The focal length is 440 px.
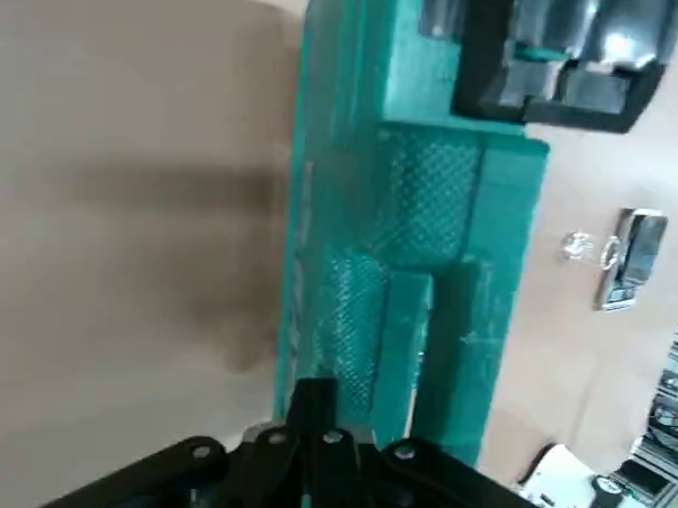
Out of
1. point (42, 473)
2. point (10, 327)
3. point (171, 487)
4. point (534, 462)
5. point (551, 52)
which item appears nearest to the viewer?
point (171, 487)

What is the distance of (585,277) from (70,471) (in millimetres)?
762

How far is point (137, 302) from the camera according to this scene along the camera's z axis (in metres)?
0.311

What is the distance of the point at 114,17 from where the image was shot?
0.260 meters

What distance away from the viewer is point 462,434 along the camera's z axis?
8.17 inches

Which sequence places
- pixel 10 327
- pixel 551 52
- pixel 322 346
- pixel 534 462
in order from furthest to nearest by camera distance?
1. pixel 534 462
2. pixel 10 327
3. pixel 322 346
4. pixel 551 52

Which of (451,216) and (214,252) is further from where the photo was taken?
(214,252)

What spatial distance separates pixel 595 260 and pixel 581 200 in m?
0.145

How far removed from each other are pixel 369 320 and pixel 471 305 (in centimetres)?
4.7

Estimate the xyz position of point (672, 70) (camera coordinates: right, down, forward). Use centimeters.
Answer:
(55.2, -30.4, 71.8)

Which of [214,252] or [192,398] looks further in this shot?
[192,398]

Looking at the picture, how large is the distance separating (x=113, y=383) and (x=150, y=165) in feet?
0.526

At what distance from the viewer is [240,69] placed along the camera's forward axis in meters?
0.310

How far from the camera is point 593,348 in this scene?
0.854 meters

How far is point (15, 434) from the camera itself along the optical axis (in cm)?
28.6

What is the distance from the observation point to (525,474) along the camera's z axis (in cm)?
82.7

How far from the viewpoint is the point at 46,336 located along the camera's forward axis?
28.2cm

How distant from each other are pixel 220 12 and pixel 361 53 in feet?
0.551

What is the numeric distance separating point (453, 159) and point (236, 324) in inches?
9.72

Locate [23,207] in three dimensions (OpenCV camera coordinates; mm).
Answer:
(-187, -28, 257)

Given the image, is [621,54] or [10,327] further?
[10,327]

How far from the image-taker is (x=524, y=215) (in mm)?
185

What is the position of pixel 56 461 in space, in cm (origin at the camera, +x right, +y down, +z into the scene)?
(-20.0, 14.7, 30.5)
